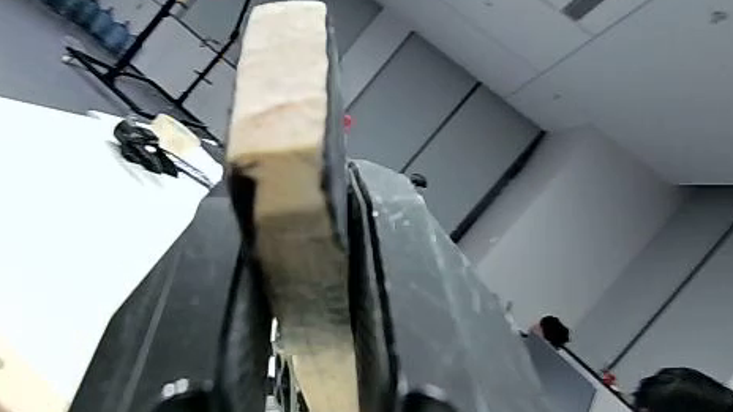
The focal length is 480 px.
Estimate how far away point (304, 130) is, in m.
0.060
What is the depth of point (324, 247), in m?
0.066
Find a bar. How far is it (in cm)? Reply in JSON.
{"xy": [294, 207], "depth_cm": 6.2}
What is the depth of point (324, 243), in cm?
6.5
